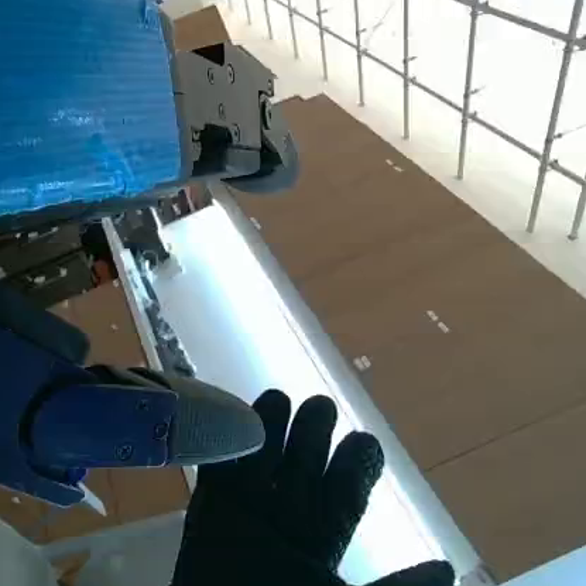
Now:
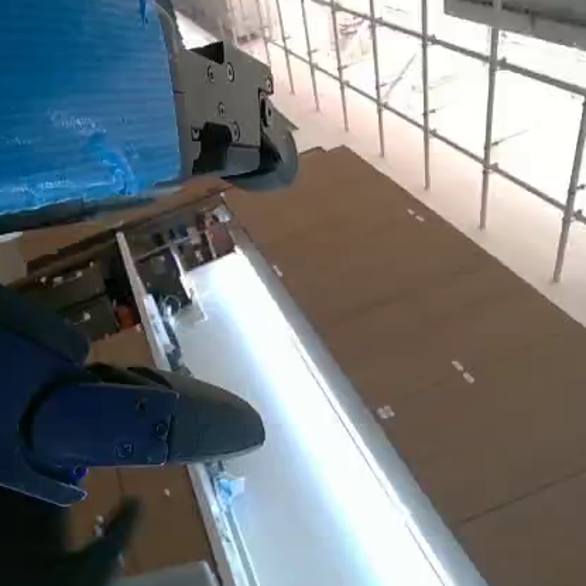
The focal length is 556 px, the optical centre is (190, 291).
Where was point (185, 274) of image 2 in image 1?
[163, 228]
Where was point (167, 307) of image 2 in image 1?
[145, 261]
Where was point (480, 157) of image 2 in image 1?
[459, 105]
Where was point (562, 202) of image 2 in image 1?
[539, 151]
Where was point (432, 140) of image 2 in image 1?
[412, 88]
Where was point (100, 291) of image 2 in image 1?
[77, 246]
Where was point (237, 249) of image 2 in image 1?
[215, 201]
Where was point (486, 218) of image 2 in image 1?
[464, 168]
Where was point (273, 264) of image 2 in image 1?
[251, 217]
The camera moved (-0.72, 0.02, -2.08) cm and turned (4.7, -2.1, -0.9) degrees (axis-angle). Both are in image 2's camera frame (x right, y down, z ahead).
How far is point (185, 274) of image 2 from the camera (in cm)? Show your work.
Match in image 1: (163, 228)
Lens distortion: small
Without the rotation = (163, 228) rotated by (-4.7, 2.1, 0.9) degrees = (184, 274)
Disparity in x = 184 - 185 = -1 px, too small to triangulate
Depth: about 337.2 cm
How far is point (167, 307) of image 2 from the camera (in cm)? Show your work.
Match in image 1: (145, 261)
Lens distortion: small
Without the rotation = (145, 261) rotated by (-4.7, 2.1, 0.9) degrees = (166, 306)
Disparity in x = 166 - 167 = -1 px, too small to triangulate
Depth: about 316.8 cm
